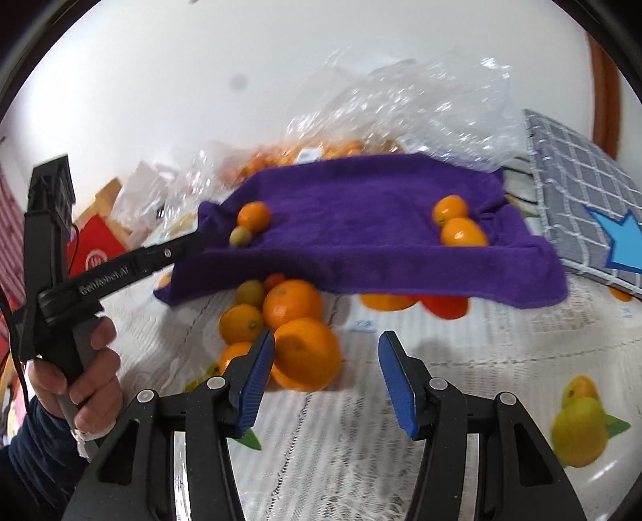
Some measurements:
| camera depth of the point at (342, 75) | 352 mm |
| viewer distance to the point at (216, 172) | 398 mm |
| estimated 3D distance, the point at (413, 424) to the point at (322, 192) | 307 mm |
| distance between the point at (221, 162) and the point at (215, 418) | 454 mm |
| nearest to cam (the point at (413, 424)|the point at (177, 443)) | the point at (413, 424) |
| the point at (342, 75) → the point at (177, 443) length | 556 mm |
| the point at (322, 192)-the point at (215, 418) closer to camera | the point at (215, 418) |
| depth of the point at (221, 162) | 401 mm |
